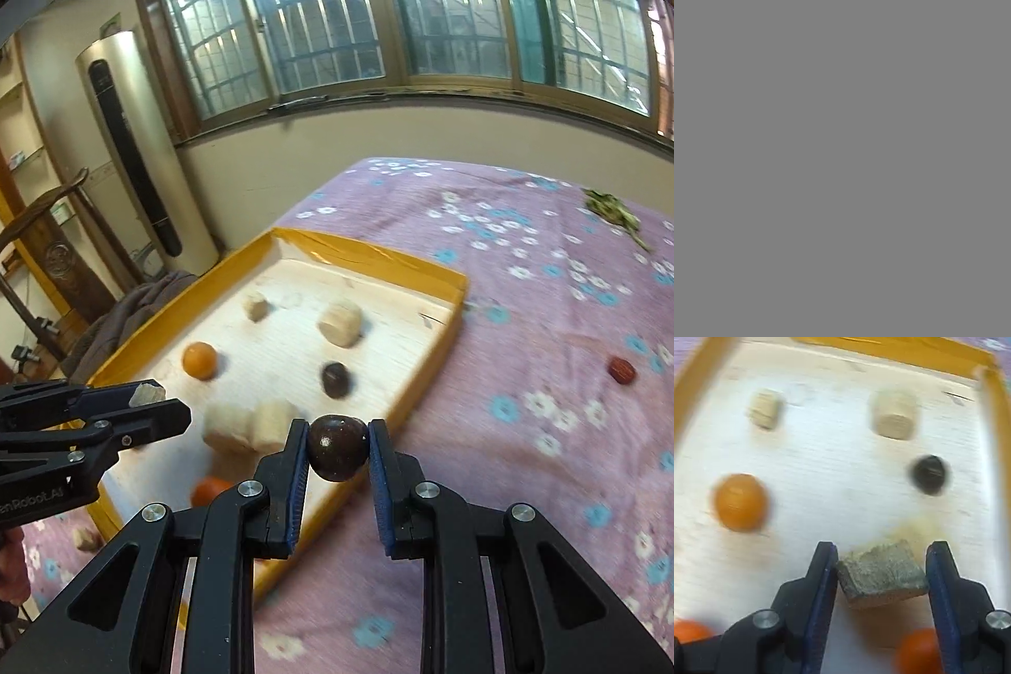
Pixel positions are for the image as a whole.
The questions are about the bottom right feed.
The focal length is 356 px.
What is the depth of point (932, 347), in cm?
29.1
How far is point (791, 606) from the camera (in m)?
0.084
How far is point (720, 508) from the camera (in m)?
0.171
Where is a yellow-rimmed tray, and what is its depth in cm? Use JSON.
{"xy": [1007, 431], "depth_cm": 24.8}
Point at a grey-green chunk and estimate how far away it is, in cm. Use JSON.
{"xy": [883, 576], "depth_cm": 10.2}
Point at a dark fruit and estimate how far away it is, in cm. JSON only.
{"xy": [930, 472], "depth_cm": 22.5}
